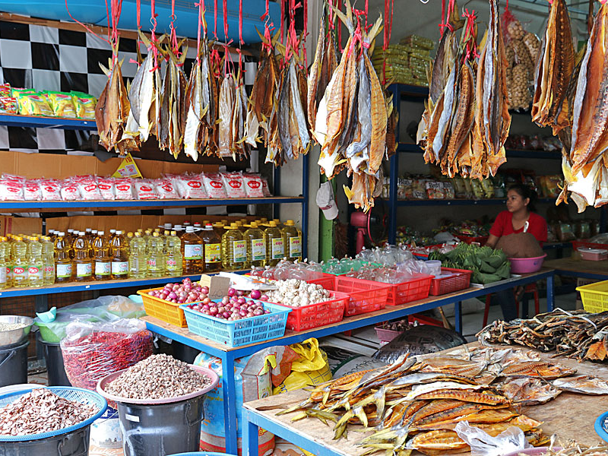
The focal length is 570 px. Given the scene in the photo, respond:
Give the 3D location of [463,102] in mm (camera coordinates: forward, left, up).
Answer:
(2577, -717, 566)

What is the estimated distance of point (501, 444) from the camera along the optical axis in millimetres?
1672

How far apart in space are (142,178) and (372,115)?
3.00 m

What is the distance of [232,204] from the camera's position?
5118 mm

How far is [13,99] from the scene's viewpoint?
13.3 feet

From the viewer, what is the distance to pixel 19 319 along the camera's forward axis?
3.70 m

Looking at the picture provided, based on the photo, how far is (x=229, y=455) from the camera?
2096 millimetres

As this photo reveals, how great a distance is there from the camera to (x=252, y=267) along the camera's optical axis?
4.17m

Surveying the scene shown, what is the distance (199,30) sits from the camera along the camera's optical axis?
339 cm

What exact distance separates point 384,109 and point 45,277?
117 inches

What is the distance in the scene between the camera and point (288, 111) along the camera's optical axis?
11.0 feet

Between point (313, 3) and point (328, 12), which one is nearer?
point (328, 12)

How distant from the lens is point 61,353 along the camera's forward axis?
3655mm

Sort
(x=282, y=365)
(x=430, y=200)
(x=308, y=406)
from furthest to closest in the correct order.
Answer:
(x=430, y=200) → (x=282, y=365) → (x=308, y=406)

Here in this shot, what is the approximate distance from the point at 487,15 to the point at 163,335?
6893 millimetres

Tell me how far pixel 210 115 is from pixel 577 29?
7.35 m

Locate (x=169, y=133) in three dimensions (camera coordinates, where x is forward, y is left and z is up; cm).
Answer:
(353, 82, 58)

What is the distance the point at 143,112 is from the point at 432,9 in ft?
16.2

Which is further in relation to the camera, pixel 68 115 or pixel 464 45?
pixel 68 115

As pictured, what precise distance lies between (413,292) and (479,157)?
4.68 feet

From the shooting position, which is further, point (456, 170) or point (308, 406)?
point (456, 170)

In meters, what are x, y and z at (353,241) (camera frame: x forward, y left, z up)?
(6.24, -0.54, -0.14)

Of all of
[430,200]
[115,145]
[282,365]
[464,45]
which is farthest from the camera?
[430,200]
